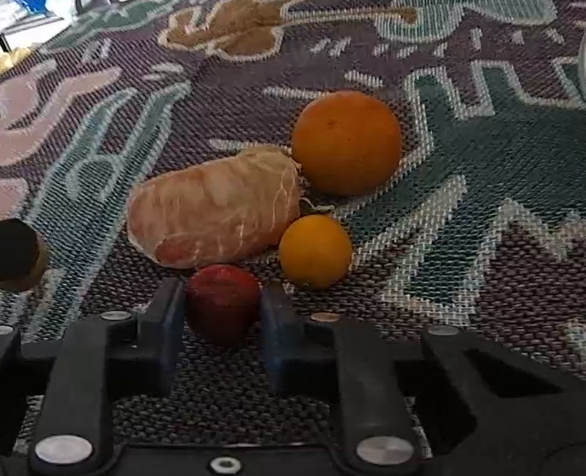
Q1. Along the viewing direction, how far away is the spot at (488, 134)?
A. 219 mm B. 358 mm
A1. A.

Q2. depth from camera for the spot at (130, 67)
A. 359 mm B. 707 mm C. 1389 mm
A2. A.

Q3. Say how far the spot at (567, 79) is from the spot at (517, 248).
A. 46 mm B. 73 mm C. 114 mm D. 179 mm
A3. C.

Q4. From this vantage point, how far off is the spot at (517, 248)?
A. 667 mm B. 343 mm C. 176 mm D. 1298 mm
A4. C.

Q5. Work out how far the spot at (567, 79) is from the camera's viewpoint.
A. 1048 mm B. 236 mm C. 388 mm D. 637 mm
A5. B.

